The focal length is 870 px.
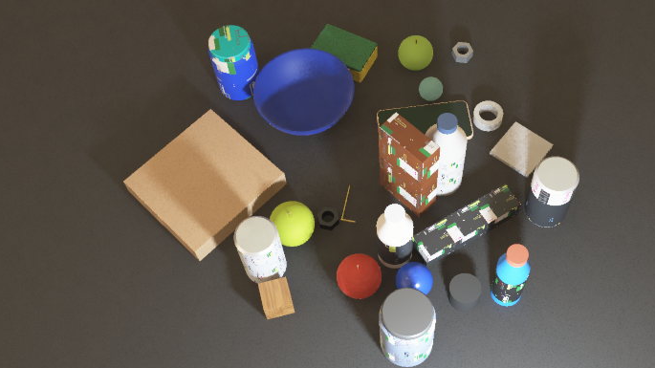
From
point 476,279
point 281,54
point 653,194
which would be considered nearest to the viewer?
point 476,279

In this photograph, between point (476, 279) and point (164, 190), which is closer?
point (476, 279)

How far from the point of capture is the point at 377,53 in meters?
1.558

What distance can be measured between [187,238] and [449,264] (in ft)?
1.370

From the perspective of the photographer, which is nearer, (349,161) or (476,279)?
(476,279)

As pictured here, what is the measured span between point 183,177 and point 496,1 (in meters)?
0.665

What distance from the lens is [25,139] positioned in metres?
1.539

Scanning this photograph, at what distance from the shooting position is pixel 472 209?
1374 mm

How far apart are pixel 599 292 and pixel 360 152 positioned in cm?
44.7

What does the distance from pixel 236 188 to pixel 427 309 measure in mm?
398

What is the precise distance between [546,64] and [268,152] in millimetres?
515

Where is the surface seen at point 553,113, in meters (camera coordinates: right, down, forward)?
(0.386, -0.121, 1.490)

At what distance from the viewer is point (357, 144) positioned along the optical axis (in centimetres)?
148.7

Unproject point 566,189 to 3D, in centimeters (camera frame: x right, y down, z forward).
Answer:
(35.3, 0.8, 128.5)

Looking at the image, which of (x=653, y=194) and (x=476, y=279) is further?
(x=653, y=194)

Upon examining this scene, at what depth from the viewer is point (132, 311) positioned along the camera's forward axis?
4.506 feet

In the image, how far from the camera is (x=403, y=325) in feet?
3.901

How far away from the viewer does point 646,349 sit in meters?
1.290

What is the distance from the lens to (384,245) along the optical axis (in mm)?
1309

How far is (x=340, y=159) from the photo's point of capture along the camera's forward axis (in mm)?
1476

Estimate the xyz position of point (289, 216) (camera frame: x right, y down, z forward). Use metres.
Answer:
(-0.060, 0.051, 1.358)

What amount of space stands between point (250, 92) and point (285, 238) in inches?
12.05

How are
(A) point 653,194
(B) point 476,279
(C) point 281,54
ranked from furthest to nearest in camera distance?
(C) point 281,54 → (A) point 653,194 → (B) point 476,279
